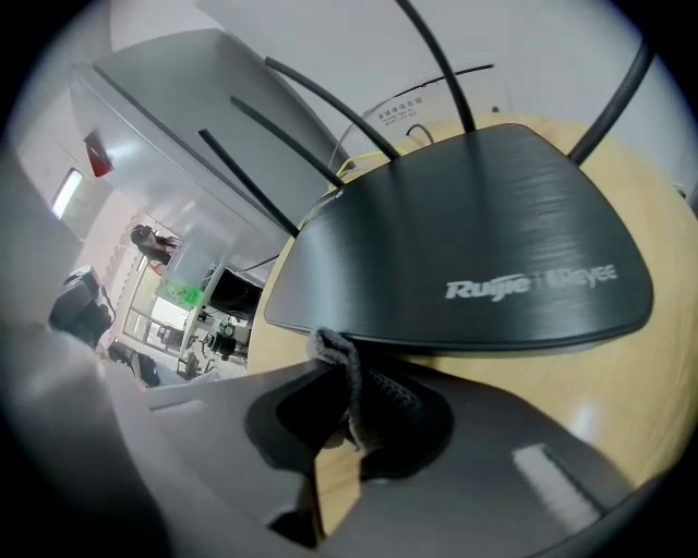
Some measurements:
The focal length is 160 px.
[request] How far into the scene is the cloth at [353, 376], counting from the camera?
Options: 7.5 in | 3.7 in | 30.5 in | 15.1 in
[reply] 3.7 in
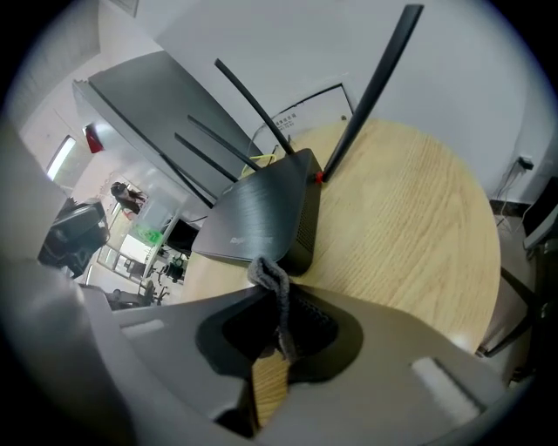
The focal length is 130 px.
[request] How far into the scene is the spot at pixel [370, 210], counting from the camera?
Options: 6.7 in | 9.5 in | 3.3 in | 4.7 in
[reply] 4.7 in
